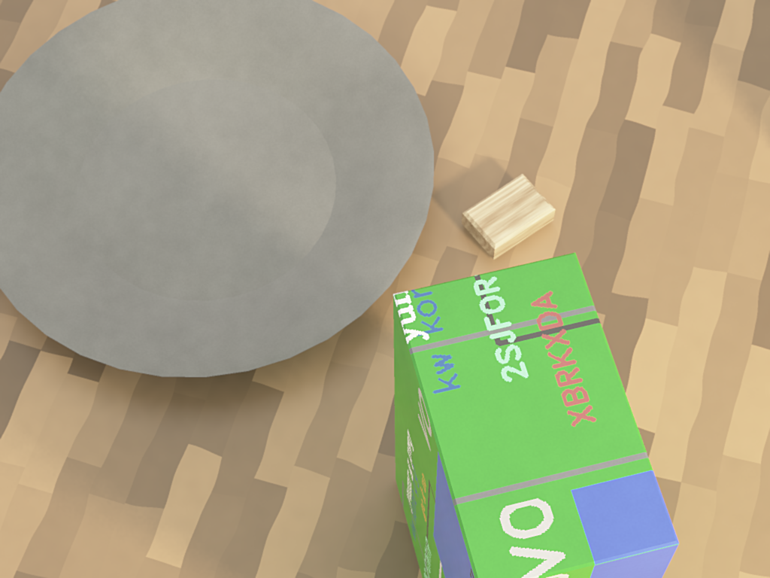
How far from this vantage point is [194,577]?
605 mm

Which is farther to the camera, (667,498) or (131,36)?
(131,36)

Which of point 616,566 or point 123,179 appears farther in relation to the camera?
point 123,179

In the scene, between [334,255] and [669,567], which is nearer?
[669,567]

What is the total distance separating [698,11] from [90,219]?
0.304 meters

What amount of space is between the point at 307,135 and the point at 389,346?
111 mm

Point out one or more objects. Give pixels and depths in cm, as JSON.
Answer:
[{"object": "block", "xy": [507, 216], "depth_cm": 66.7}]

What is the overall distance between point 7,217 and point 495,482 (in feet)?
1.002

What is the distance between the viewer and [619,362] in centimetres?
64.7

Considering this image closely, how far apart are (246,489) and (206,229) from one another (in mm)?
122

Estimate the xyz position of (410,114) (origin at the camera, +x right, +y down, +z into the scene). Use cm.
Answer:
(1.2, -7.8, 68.3)

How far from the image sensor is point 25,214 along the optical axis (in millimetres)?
669

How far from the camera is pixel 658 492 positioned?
1.463 ft

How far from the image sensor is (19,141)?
68.4 centimetres

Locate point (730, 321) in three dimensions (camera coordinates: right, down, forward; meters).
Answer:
(0.148, 0.014, 0.655)

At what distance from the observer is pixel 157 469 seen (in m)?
0.626

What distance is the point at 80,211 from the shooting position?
2.229 feet

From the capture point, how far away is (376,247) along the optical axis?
0.656 meters
